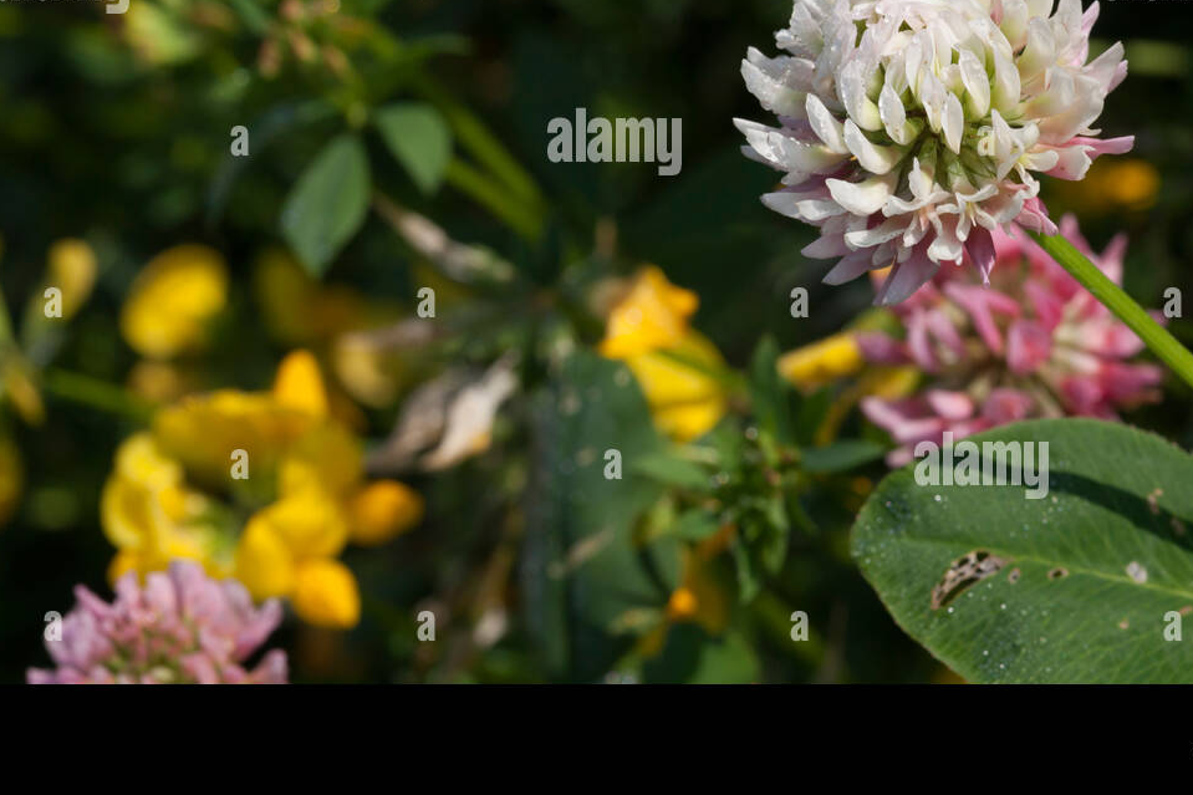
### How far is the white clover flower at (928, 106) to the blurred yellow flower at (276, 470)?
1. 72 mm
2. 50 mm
1.

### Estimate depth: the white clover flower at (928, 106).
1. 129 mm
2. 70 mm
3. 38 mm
1.

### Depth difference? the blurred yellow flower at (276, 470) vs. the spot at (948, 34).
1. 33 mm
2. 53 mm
2.

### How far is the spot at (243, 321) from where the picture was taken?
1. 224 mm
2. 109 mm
1.

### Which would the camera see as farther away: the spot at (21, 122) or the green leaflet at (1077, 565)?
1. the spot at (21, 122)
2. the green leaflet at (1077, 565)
1.

